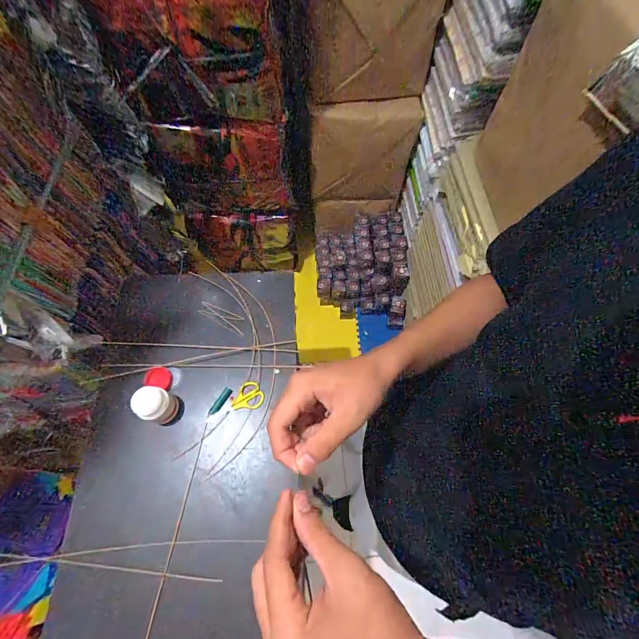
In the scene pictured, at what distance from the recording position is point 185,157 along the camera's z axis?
1.093 m

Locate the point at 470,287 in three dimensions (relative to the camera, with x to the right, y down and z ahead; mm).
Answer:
(194, -40, 428)

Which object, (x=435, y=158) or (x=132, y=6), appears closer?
(x=132, y=6)

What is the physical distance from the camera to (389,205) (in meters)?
1.450

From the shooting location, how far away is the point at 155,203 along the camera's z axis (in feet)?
3.607

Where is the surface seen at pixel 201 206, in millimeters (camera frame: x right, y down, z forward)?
(-454, -433, 1287)

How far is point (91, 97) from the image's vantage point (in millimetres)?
909

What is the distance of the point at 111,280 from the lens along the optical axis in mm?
890

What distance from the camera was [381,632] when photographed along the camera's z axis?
0.216 metres

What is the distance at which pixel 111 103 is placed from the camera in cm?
95.2

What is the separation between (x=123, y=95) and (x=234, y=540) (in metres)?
1.148

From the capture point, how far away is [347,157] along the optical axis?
1.214 metres

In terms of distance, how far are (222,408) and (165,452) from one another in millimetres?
124

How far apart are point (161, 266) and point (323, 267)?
652 mm

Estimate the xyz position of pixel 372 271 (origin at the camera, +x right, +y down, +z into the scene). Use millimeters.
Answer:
(226, -204, 1427)

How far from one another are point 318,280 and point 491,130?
2.703 ft

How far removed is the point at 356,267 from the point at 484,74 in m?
0.780

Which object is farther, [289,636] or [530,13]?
[530,13]

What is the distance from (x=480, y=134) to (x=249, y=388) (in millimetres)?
888

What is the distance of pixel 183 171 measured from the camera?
3.753 ft

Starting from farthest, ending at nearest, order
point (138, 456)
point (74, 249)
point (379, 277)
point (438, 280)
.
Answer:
point (379, 277) → point (438, 280) → point (74, 249) → point (138, 456)

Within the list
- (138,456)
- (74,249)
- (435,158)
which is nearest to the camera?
(138,456)
